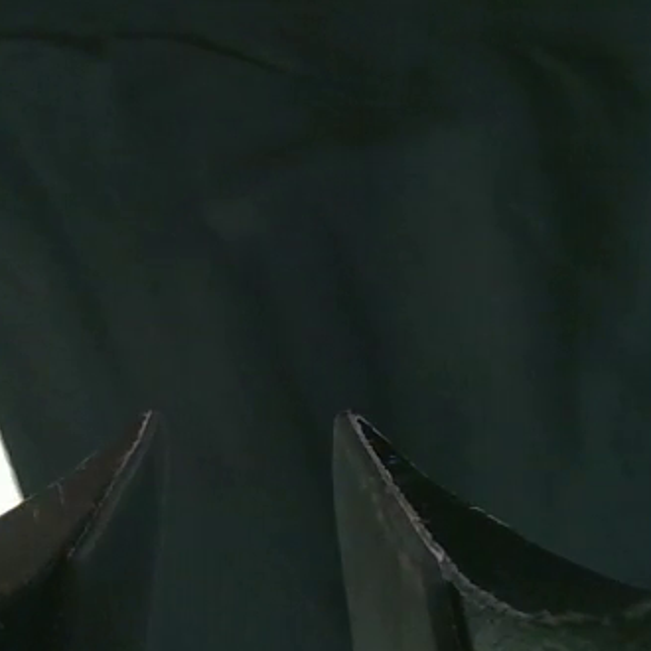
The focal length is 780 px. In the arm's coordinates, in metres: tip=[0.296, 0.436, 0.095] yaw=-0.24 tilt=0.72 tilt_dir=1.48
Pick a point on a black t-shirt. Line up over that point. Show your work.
Black t-shirt: pixel (446, 160)
Where the gripper would land: (283, 359)
Error right in the picture ≈ 0.042 m
Error up in the picture ≈ 0.055 m
Picture right, in the arm's axes = (cos(yaw), sin(yaw)) = (cos(-0.24), sin(-0.24)) = (0.971, -0.238)
Picture up, in the arm's axes = (-sin(yaw), cos(yaw)) = (0.238, 0.971)
Move = error right × picture right + error up × picture up = 0.042 × (0.971, -0.238) + 0.055 × (0.238, 0.971) = (0.054, 0.043) m
New position = tip + move = (0.296, 0.436) + (0.054, 0.043) = (0.350, 0.479) m
Length of the move = √(0.054² + 0.043²) = 0.069 m
Already lined up (within 0.02 m)? 0.069 ≥ 0.02, so no
